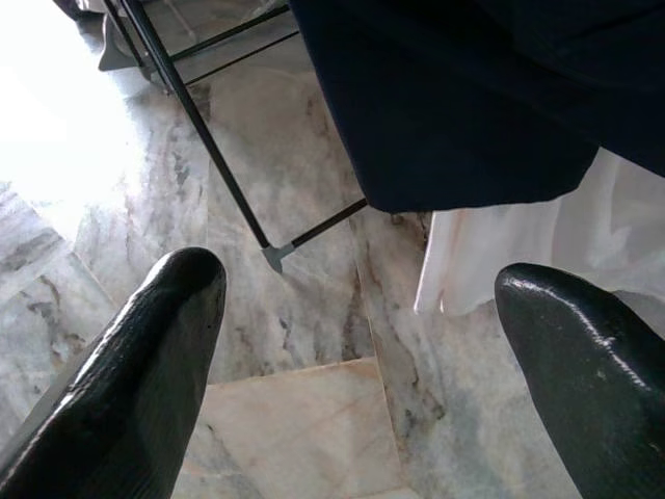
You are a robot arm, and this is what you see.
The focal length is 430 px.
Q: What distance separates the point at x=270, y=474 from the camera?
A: 66.0 centimeters.
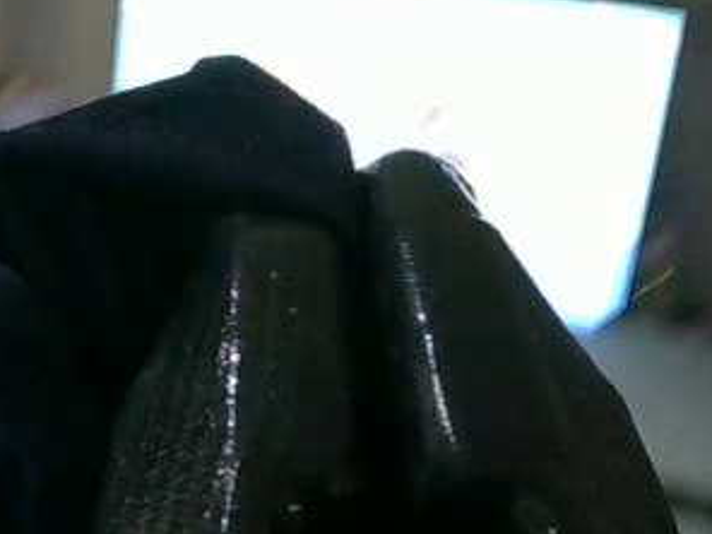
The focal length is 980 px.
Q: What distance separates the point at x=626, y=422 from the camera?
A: 7.3 centimeters.
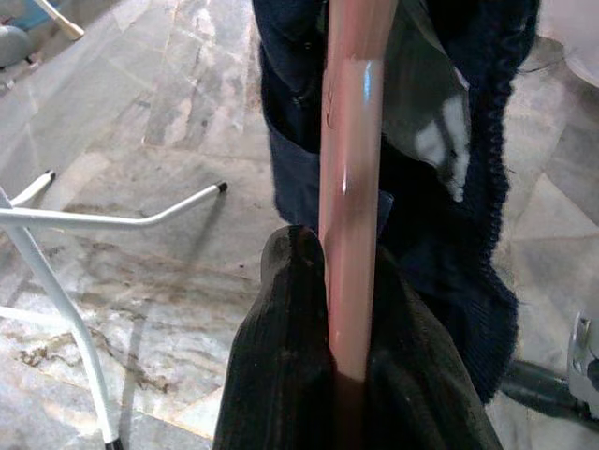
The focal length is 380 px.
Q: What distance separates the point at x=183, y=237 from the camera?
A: 90.8 centimeters.
